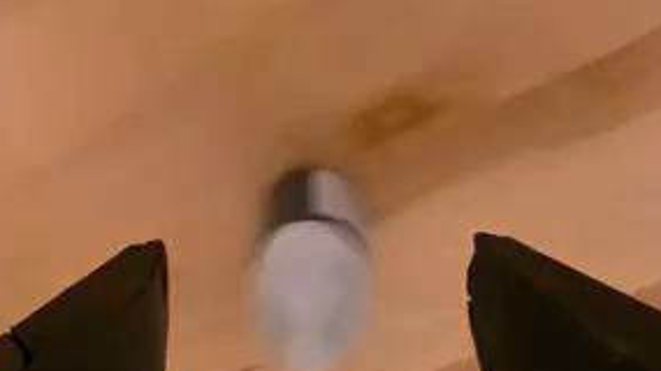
### Where along the depth axis is the spot at x=114, y=221, counting from the camera, in centimeters? Write numbers in words.
fourteen centimetres

### Where along the depth axis is the spot at x=128, y=177, counting from the camera, in centimeters? Write numbers in words.
fourteen centimetres

### Where along the depth axis is the spot at x=230, y=209, counting from the camera, in centimeters? Write numbers in words.
fourteen centimetres

### Where along the depth axis is the spot at x=270, y=131, counting from the camera, in centimeters? Write numbers in words.
fourteen centimetres

